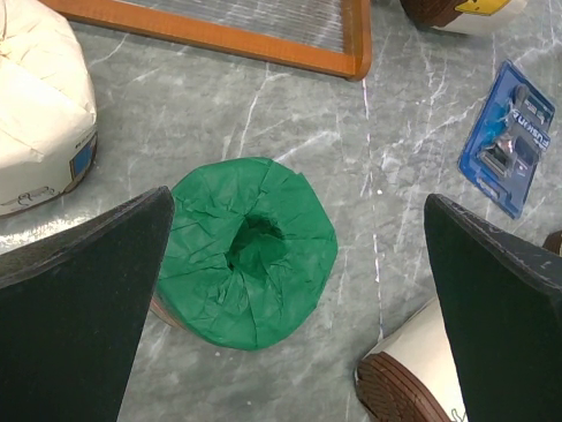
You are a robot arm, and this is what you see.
1. The blue razor packet @ (508, 140) is where the white roll @ (20, 133) needs to go. Does it have to move closer to the camera or farther from the camera? Answer in JSON.
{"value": "farther"}
2. Is the width of the blue razor packet @ (508, 140) shorter than 0.21 m? Answer in JSON.
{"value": true}
3. answer left or right: which way must the blue razor packet @ (508, 140) move to be horizontally centred in the image? Answer in JSON.
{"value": "left"}
4. Seen from the wrist camera, is moving the blue razor packet @ (508, 140) toward the white roll @ (20, 133) a move to the right or to the left? Answer in JSON.
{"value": "left"}
